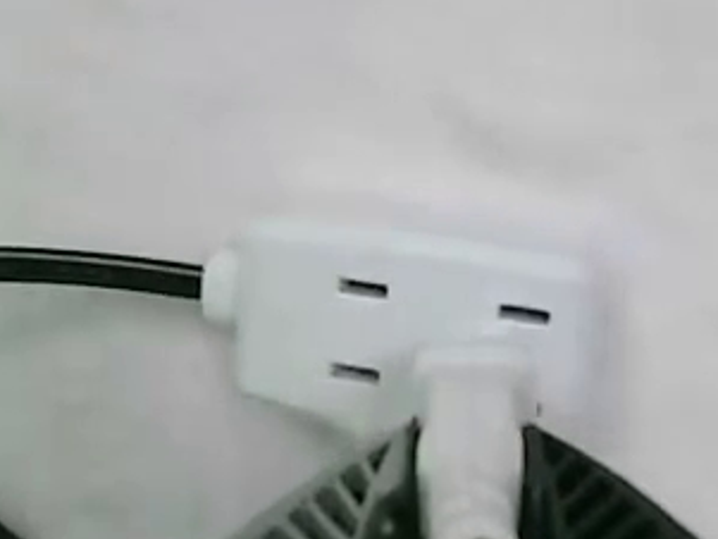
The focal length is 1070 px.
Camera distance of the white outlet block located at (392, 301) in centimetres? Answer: 16.4 centimetres.
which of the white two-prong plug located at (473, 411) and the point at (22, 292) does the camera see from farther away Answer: The point at (22, 292).
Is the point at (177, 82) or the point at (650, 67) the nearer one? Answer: The point at (650, 67).
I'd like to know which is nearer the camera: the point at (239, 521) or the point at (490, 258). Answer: The point at (490, 258).
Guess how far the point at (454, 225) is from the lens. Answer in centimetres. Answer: 17.0 centimetres.
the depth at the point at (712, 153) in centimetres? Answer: 15.5 centimetres.
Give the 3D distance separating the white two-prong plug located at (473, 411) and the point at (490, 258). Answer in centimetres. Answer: 3.7 centimetres.
